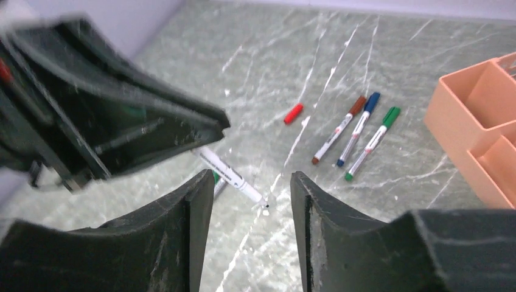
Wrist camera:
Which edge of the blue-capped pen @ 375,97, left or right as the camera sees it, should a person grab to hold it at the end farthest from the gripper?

right

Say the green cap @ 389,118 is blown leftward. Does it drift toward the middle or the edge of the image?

the middle

